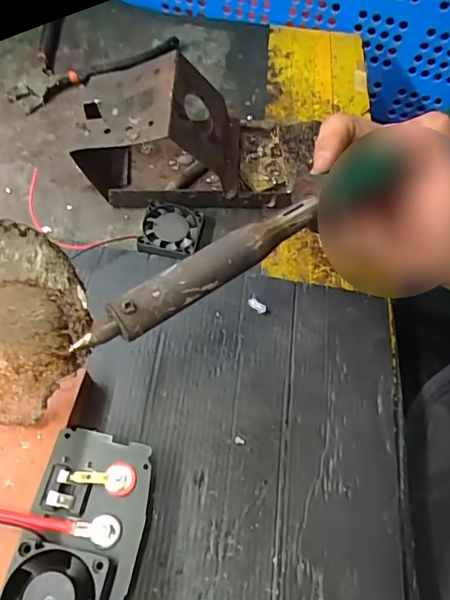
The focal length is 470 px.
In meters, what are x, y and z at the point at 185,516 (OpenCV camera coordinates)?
(-0.021, 0.115, 0.250)

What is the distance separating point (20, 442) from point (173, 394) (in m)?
0.085

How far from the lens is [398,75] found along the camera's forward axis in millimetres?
545

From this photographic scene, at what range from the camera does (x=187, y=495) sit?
25.5cm

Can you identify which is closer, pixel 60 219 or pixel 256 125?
pixel 60 219

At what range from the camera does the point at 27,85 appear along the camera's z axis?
1.237 feet

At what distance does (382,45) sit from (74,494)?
0.539 metres

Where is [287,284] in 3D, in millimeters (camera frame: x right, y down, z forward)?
(42, -11, 320)

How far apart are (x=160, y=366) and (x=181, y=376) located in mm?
14

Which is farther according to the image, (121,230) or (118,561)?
(121,230)

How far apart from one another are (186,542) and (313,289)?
0.172 m

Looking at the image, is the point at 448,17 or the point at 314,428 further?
the point at 448,17

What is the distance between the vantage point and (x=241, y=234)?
22.8 centimetres

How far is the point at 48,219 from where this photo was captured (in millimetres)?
333

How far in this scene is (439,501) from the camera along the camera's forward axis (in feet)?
1.064

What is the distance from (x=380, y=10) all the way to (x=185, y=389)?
450 mm

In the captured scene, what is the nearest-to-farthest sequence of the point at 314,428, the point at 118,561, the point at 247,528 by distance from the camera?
the point at 118,561, the point at 247,528, the point at 314,428

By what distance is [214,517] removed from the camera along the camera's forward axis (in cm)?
25.1

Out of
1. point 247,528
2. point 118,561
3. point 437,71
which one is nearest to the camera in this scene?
point 118,561

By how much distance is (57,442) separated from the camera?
0.241 meters

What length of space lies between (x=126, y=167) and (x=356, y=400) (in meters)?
0.227

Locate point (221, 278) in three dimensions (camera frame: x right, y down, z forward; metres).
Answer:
(-0.002, -0.010, 0.223)

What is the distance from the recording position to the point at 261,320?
1.000 ft
